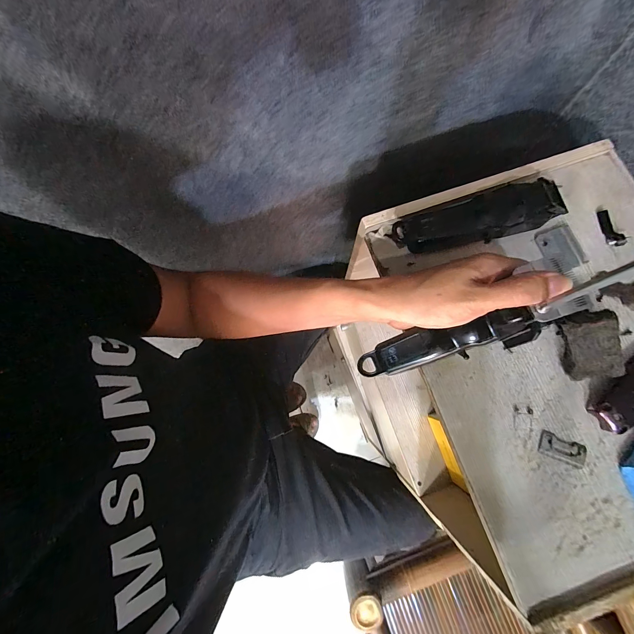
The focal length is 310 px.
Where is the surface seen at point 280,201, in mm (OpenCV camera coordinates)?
(-57, -180, 478)

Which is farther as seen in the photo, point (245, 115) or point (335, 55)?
point (245, 115)

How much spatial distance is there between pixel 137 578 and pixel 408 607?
0.96 meters

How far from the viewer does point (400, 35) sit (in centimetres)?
29.6

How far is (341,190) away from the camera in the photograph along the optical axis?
0.51 meters

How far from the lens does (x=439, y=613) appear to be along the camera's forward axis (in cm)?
79.2

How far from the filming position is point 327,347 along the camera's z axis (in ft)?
3.76

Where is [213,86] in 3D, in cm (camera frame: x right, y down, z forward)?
(-9.6, -21.3, 28.4)

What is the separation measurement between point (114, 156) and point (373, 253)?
0.28 meters

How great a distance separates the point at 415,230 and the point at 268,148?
0.21 metres

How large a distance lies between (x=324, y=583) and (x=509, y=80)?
0.90 m

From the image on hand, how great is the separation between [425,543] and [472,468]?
0.61 m

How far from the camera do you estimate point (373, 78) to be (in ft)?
1.08

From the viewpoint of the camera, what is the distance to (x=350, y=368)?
82.6 cm

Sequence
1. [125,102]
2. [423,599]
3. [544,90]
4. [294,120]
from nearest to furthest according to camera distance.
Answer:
[125,102] < [294,120] < [544,90] < [423,599]

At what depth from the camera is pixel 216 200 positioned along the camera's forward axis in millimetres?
428

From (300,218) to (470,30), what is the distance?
12.86 inches

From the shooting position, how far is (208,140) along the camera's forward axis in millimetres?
335

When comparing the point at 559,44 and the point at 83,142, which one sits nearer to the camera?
the point at 83,142

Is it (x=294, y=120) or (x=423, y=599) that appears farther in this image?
(x=423, y=599)

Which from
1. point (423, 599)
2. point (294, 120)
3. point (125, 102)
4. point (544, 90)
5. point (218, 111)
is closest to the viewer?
point (125, 102)

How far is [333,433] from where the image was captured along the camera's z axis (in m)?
1.15

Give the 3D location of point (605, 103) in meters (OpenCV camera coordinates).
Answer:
(0.349, -0.257, 0.371)
